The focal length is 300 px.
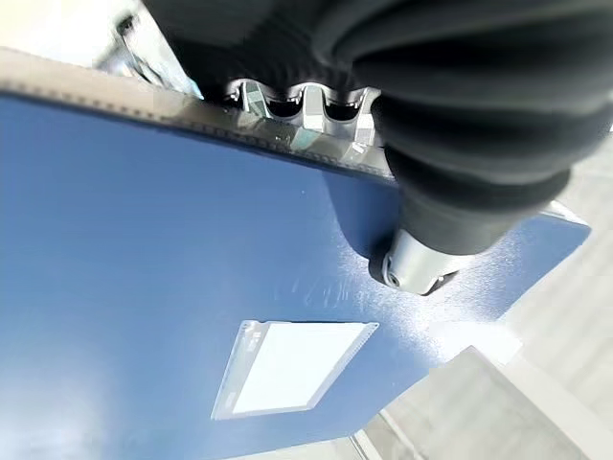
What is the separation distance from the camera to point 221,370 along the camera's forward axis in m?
0.130

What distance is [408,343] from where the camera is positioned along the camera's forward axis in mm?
167

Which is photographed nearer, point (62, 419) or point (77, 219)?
point (77, 219)

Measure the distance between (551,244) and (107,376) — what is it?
7.71 inches

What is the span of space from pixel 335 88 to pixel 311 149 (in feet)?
0.056

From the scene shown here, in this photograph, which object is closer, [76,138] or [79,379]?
[76,138]

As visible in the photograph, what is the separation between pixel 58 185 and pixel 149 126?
0.95 inches

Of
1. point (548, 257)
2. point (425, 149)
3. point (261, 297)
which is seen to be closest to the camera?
point (425, 149)

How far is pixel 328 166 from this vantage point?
3.31 inches

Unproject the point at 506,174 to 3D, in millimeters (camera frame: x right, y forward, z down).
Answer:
(32, 50, -12)

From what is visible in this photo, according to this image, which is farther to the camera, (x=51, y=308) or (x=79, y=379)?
(x=79, y=379)

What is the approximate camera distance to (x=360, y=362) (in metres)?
0.165

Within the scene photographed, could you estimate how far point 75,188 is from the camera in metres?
0.066

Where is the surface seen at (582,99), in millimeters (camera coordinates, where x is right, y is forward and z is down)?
(34, 38, -19)

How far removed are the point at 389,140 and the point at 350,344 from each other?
110 mm

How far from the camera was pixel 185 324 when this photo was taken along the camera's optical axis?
104 millimetres

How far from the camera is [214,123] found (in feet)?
0.243

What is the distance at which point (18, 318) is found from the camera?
84mm

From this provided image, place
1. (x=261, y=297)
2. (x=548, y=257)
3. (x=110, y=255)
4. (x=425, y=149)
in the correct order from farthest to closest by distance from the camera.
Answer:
(x=548, y=257) → (x=261, y=297) → (x=110, y=255) → (x=425, y=149)

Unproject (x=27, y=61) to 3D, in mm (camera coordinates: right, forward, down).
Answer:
(-62, 64, -41)

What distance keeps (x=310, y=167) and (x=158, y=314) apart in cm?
6.8

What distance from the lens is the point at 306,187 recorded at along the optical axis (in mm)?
85

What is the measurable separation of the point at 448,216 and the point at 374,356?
0.120 metres
